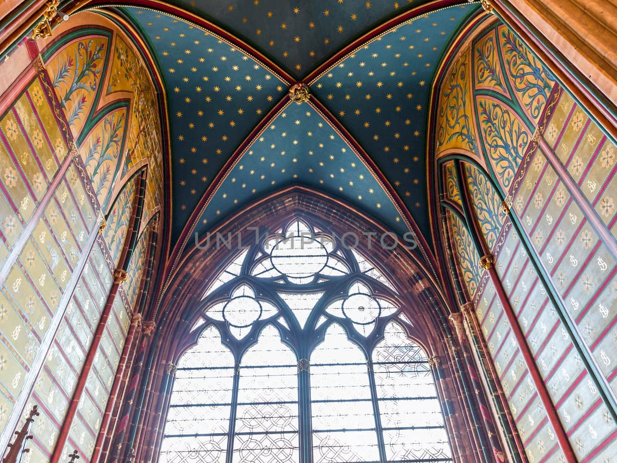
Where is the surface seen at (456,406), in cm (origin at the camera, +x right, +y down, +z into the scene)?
(309, 364, 1085)

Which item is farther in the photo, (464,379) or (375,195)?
(375,195)

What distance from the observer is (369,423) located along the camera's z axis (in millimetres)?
11043

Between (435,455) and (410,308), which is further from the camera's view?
(410,308)

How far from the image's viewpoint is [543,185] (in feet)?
27.2

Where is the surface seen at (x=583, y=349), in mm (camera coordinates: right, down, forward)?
(3748, 1614, 7124)

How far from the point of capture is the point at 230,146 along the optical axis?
13225 millimetres

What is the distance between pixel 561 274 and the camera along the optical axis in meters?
7.73

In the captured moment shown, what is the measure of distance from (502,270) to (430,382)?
10.9ft

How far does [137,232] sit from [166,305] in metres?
2.05

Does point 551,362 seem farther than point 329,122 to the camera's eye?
No

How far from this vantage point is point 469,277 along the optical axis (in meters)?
11.7

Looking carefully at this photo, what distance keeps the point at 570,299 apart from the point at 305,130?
313 inches

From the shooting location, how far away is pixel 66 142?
26.2ft

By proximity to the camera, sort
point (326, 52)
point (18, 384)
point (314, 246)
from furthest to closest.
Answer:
point (314, 246) > point (326, 52) > point (18, 384)

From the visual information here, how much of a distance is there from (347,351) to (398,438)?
2382 mm

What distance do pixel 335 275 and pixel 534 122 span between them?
23.0 feet

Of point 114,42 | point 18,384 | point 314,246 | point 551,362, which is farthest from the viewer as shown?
point 314,246

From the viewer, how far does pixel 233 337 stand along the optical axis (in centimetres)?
1259

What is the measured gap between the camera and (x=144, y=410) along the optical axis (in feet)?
33.5

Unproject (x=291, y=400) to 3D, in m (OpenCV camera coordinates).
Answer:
(-0.37, 3.71, 11.43)

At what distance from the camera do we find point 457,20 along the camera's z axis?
1079 cm

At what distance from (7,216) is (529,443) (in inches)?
340
